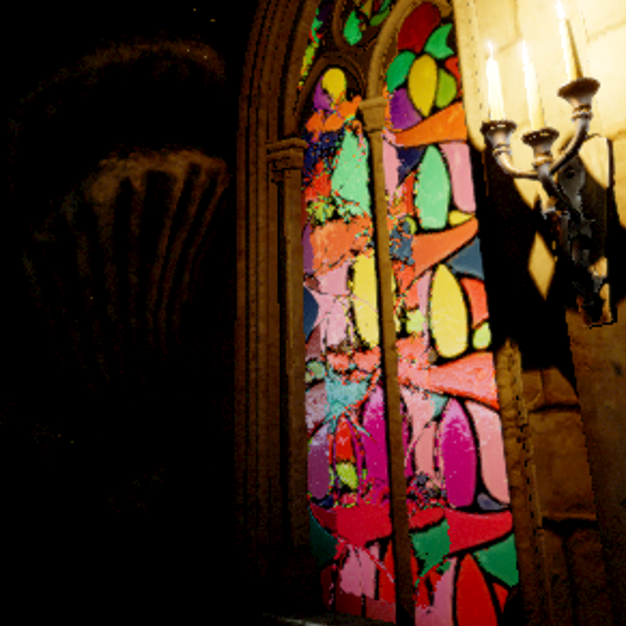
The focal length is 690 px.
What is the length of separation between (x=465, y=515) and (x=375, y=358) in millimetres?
19646

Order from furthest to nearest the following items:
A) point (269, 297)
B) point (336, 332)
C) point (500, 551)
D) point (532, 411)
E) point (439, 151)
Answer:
point (439, 151)
point (500, 551)
point (336, 332)
point (269, 297)
point (532, 411)

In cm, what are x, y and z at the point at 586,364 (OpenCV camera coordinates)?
(89, 16, 223)

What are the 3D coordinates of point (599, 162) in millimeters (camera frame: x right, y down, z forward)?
(953, -499, 2172)

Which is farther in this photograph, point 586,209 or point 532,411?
point 532,411

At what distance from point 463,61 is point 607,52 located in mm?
898

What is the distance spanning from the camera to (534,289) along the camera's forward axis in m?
2.53

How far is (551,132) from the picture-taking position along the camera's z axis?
2.14 meters

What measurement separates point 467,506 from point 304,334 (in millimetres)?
2899

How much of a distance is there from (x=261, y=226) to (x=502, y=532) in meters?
3.79

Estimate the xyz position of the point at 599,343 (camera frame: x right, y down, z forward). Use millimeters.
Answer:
(926, 94, 2195)

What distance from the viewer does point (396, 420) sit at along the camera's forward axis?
3525mm

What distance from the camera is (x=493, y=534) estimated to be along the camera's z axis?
6.35 m

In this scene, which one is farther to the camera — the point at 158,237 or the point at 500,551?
the point at 500,551

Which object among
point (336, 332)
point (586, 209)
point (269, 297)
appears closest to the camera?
point (586, 209)

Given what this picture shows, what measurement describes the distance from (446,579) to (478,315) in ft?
9.19

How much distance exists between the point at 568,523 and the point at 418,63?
5793 millimetres

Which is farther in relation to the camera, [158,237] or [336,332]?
[336,332]

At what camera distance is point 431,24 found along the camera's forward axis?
692 centimetres

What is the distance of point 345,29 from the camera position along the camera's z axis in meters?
4.22

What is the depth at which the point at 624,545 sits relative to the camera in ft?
6.91

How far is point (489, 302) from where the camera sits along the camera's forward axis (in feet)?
9.14

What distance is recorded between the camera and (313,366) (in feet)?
14.1
